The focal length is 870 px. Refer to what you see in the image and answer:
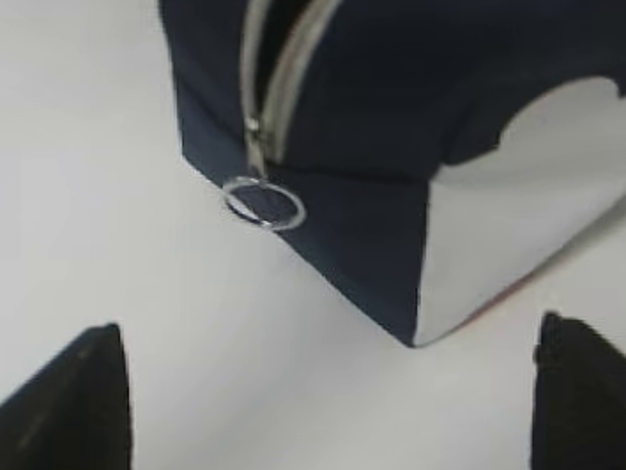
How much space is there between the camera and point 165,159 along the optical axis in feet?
1.350

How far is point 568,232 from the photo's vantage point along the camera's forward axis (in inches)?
12.67

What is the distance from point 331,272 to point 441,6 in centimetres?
14.4

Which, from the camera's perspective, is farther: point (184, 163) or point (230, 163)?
point (184, 163)

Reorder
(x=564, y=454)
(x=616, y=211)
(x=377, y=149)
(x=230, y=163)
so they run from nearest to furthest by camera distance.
(x=564, y=454)
(x=377, y=149)
(x=230, y=163)
(x=616, y=211)

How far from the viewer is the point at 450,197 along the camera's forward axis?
0.901ft

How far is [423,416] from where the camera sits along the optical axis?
337 millimetres

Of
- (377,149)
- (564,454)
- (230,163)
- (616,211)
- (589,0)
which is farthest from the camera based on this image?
(616,211)

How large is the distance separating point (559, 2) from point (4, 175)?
295mm

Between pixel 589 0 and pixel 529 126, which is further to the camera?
pixel 529 126

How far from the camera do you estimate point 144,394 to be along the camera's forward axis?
0.351 metres

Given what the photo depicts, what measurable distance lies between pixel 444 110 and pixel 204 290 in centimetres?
17.4

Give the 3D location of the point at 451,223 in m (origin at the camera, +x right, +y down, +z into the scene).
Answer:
(0.046, -0.004, 0.287)

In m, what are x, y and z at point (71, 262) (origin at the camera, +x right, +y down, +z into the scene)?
(-0.106, 0.012, 0.386)

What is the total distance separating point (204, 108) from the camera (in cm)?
28.7

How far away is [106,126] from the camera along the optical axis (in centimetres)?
42.6

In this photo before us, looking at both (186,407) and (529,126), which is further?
(186,407)

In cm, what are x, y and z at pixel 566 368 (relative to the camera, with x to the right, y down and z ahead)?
(3.0, 1.6, 10.3)

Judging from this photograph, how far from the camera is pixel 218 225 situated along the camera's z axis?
0.391 m

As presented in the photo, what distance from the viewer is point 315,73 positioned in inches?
8.87

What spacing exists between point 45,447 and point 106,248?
30.7cm

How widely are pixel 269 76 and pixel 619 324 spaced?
7.70 inches
